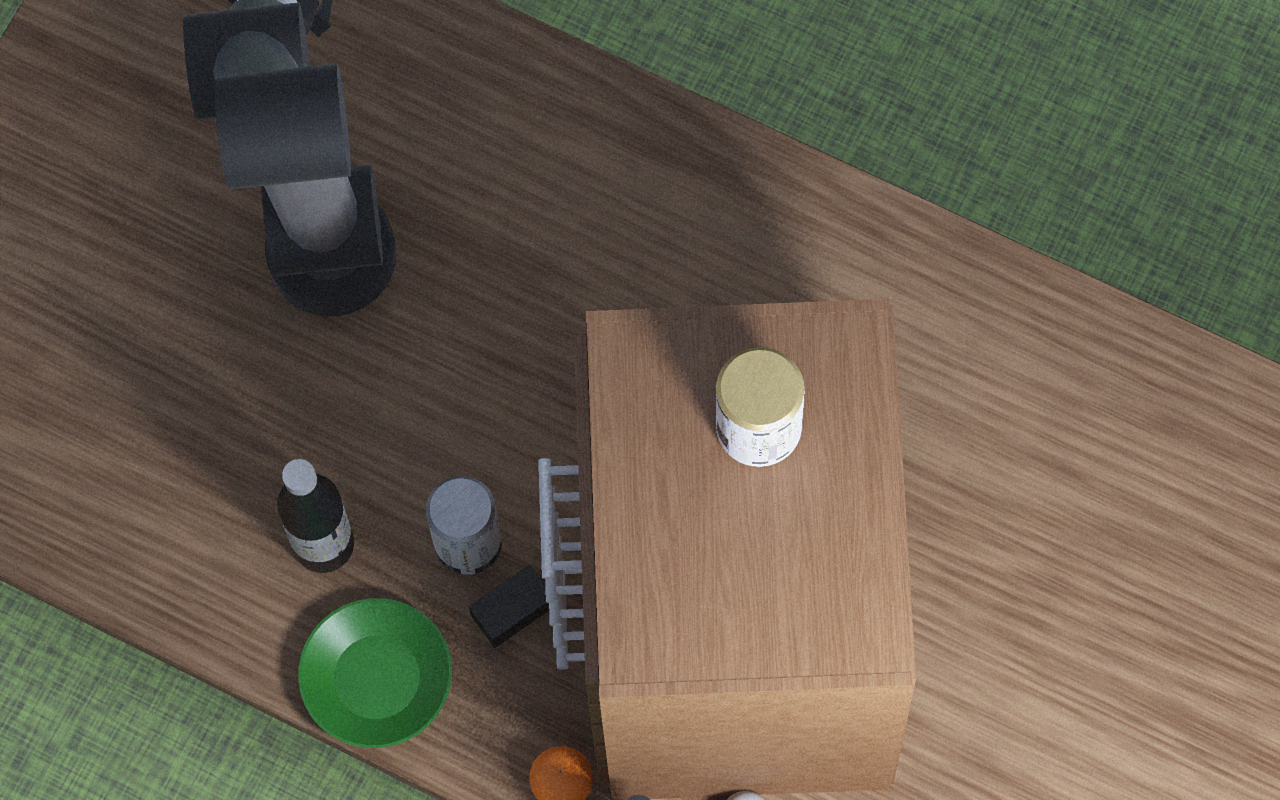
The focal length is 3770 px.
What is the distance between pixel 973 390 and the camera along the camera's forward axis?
145.93 inches

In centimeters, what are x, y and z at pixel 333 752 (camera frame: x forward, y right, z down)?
(428.8, -34.9, 40.1)

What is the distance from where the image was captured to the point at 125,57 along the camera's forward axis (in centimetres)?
383.3

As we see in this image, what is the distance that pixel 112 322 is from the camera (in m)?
3.75

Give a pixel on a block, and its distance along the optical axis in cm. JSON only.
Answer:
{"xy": [510, 606], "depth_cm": 361.3}

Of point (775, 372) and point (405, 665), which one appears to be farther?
point (405, 665)

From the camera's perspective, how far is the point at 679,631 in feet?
10.51

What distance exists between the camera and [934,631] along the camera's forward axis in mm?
3632

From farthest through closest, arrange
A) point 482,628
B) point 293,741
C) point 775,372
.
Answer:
1. point 293,741
2. point 482,628
3. point 775,372

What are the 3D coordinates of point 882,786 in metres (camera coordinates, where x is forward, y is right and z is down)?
(3.571, 0.230, 0.366)

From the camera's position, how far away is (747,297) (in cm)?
374.1

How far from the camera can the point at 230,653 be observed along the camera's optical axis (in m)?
3.64

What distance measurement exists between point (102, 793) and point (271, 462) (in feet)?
2.43

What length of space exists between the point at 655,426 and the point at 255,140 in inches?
16.62

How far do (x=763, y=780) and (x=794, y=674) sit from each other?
0.36 m

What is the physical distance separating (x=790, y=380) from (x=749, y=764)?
0.46 metres

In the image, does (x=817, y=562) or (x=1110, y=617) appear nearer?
(x=817, y=562)

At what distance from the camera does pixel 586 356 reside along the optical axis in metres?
3.29
